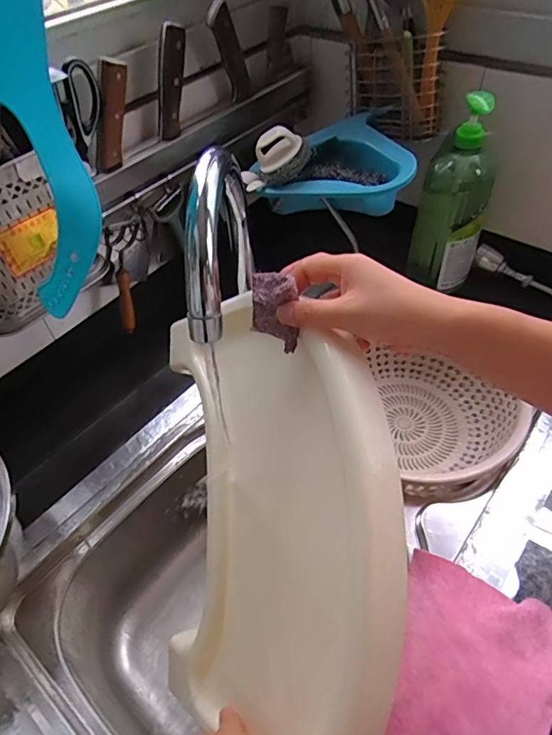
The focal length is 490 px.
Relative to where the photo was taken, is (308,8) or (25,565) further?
(308,8)

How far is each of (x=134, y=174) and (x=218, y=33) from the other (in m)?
0.229

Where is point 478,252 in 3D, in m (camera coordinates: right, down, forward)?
(0.337, -0.191, 0.811)

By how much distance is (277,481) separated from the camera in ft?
1.370

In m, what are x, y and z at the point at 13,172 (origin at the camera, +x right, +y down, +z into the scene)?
(-0.257, -0.191, 0.477)

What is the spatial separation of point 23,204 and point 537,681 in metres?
0.671

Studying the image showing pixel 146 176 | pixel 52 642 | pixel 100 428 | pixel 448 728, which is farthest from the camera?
pixel 146 176

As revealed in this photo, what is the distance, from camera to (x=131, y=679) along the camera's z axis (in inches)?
23.79

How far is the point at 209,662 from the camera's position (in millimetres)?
482

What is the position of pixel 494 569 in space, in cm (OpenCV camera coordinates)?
(23.2, 21.4, 51.7)

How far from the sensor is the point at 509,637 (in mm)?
465

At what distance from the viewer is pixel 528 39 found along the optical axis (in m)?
0.644

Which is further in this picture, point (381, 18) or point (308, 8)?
point (308, 8)

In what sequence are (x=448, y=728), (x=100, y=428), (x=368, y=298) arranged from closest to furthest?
(x=368, y=298), (x=448, y=728), (x=100, y=428)

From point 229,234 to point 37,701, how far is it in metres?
0.479

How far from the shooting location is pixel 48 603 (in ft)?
1.778

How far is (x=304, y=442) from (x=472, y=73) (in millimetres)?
607

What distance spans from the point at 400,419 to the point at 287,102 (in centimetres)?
55.4

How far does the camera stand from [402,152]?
645mm

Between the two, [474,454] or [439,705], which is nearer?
[439,705]

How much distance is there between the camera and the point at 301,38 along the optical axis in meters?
0.799

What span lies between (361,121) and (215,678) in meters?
0.739

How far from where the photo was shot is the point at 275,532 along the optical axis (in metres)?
0.416
